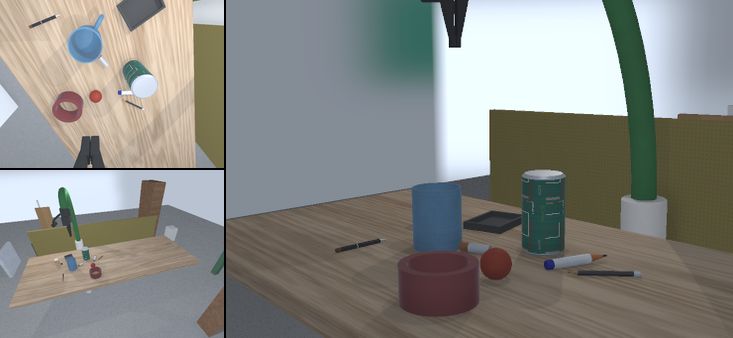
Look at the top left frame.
The mug seen at (86, 42) and the can seen at (139, 79): distance, in cm? Just the number.
18.5
Which is closer to where the photo was taken from, the tray seen at (139, 11) or the ball seen at (95, 96)?
tray
Now determine: the mug seen at (86, 42) or the marker seen at (124, 92), which is farther from the camera?
marker
For this image, determine the depth of the spot at pixel (3, 127). I need it in cm. Just the number.
162.6
